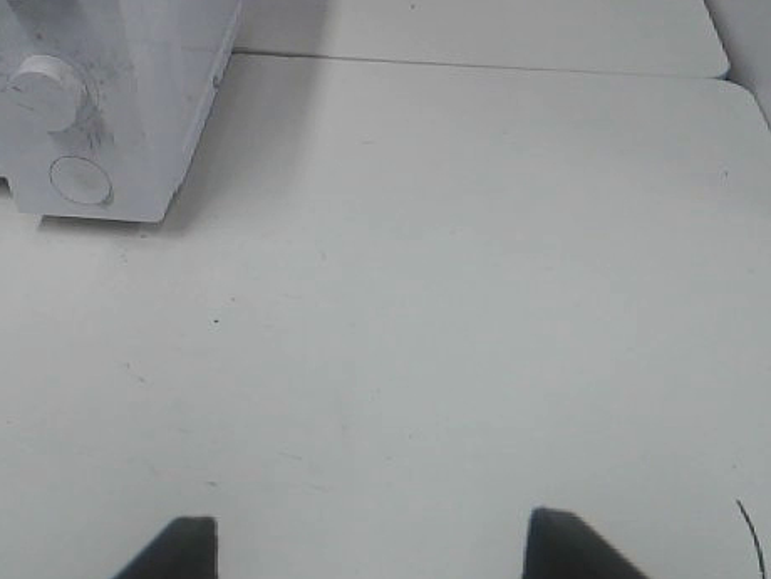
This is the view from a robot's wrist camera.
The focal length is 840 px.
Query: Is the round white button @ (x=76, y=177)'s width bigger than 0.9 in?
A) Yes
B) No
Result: A) Yes
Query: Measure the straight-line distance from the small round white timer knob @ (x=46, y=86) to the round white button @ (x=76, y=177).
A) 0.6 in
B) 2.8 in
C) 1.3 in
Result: B) 2.8 in
